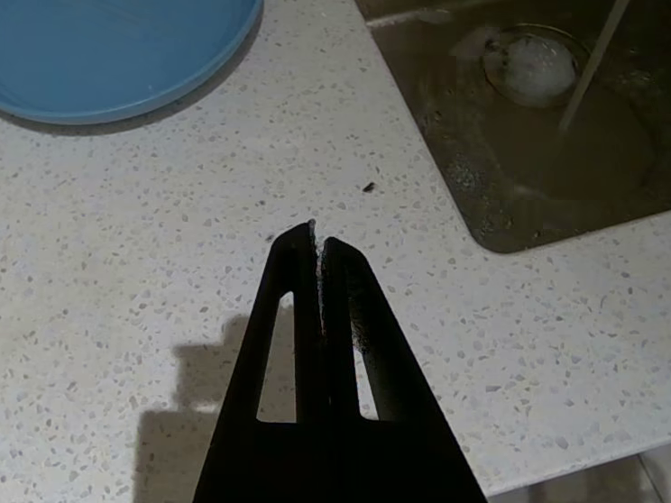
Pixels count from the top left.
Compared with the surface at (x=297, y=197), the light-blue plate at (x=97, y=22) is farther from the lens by 4.7cm.
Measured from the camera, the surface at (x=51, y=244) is 29.1cm away.
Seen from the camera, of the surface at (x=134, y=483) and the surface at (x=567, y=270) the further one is the surface at (x=567, y=270).
